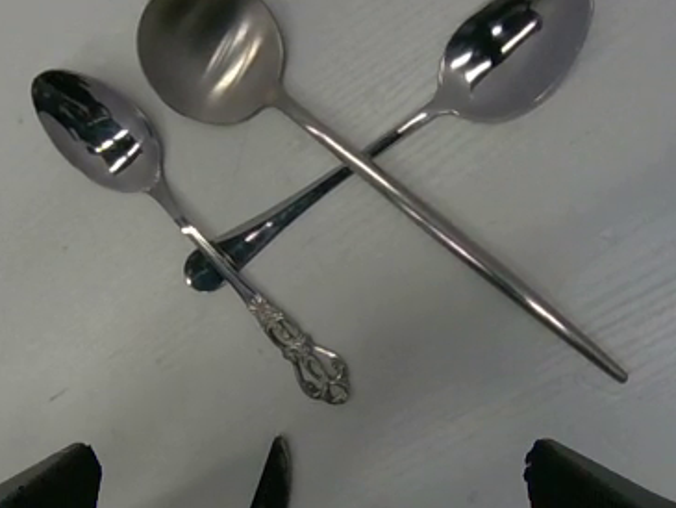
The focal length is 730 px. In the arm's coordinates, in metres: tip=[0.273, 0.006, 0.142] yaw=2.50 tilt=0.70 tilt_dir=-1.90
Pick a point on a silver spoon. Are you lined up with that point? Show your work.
Silver spoon: at (517, 47)
Going straight down, the gripper lands at: (406, 329)
Error right in the image ~ 0.035 m
Error up in the image ~ 0.095 m
Image right, in the arm's axes = (cos(yaw), sin(yaw)) = (cos(2.50), sin(2.50)) = (-0.801, 0.598)
Image up, in the arm's axes = (-sin(yaw), cos(yaw)) = (-0.598, -0.801)
Move = error right * image right + error up * image up = 0.035 * (-0.801, 0.598) + 0.095 * (-0.598, -0.801) = (-0.085, -0.055) m
Target = tip + move = (0.273, 0.006) + (-0.085, -0.055) = (0.188, -0.049) m
Distance to move = sqrt((-0.085)**2 + (-0.055)**2) = 0.101 m
Lined up (within 0.02 m)? 0.101 >= 0.02, so no
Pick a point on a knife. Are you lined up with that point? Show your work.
Knife: at (271, 503)
Going straight down, the gripper lands at: (406, 329)
Error right in the image ~ -0.054 m
Error up in the image ~ -0.074 m
Image right, in the arm's axes = (cos(yaw), sin(yaw)) = (cos(2.50), sin(2.50)) = (-0.801, 0.598)
Image up, in the arm's axes = (-sin(yaw), cos(yaw)) = (-0.598, -0.801)
Move = error right * image right + error up * image up = -0.054 * (-0.801, 0.598) + (-0.074) * (-0.598, -0.801) = (0.088, 0.027) m
Target = tip + move = (0.273, 0.006) + (0.088, 0.027) = (0.361, 0.033) m
Distance to move = sqrt(0.088**2 + 0.027**2) = 0.092 m
Lined up (within 0.02 m)? 0.092 >= 0.02, so no
